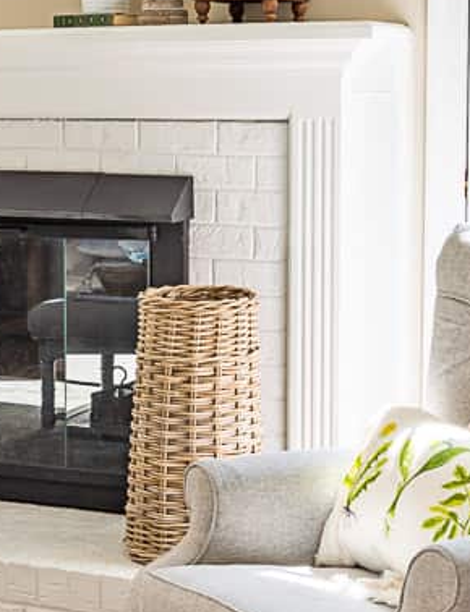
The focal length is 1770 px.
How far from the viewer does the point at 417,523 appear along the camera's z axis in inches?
116

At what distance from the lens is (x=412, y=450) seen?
3.04 metres

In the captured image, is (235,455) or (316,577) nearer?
(316,577)

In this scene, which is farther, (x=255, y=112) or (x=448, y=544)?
(x=255, y=112)

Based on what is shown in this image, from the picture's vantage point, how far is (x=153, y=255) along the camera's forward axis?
4.00 metres

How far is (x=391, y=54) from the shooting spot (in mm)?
3891

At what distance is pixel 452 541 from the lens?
8.55ft

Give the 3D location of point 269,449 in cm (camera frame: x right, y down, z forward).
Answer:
(8, 32, 400)

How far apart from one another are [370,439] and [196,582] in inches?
17.3

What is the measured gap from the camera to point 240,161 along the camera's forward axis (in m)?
3.94

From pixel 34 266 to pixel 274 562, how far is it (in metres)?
1.27

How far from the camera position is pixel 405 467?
303 centimetres

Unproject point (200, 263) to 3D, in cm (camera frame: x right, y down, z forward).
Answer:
(-8, -10, 401)

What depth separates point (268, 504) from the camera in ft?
10.3

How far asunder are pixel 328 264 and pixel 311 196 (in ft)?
0.50

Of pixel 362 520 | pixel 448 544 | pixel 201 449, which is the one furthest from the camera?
pixel 201 449

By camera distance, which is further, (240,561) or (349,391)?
(349,391)

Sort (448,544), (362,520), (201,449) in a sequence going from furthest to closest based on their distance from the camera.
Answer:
(201,449), (362,520), (448,544)

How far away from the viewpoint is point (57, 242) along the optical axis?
4112 mm

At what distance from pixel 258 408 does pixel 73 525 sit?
548mm

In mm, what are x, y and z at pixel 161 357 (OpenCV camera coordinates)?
(-152, 105, 3636)

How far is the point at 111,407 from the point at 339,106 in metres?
0.89

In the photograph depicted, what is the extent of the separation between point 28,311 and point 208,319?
691 mm
